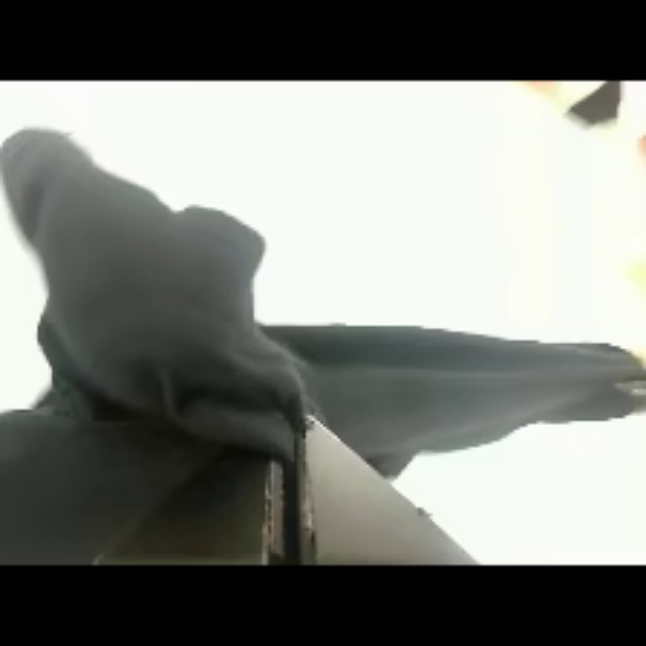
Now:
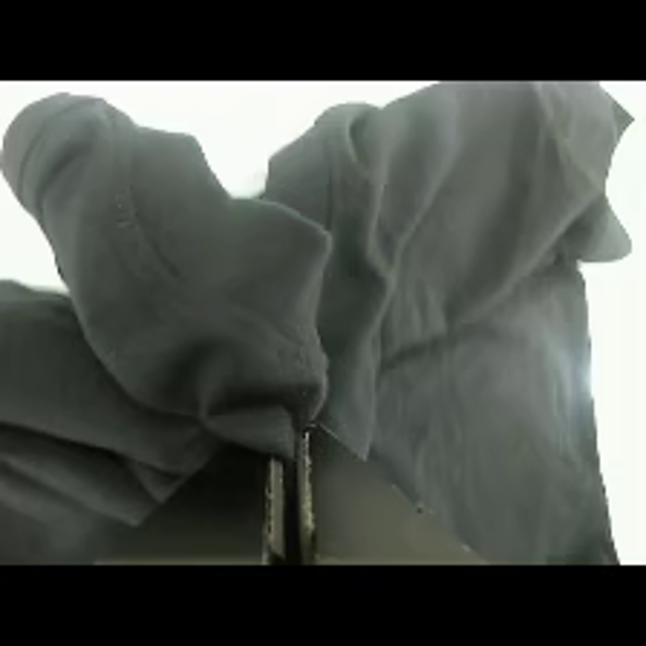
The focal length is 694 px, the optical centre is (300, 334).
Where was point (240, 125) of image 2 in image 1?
out of view
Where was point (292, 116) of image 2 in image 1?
out of view
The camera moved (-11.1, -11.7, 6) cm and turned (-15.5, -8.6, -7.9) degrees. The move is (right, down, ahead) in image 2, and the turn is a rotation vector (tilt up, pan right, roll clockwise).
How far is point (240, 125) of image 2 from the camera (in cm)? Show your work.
Match in image 1: out of view, so can't triangulate
Estimated depth ≈ 27.3 cm
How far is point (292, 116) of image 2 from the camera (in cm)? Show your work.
Match in image 1: out of view, so can't triangulate
Estimated depth ≈ 29.1 cm
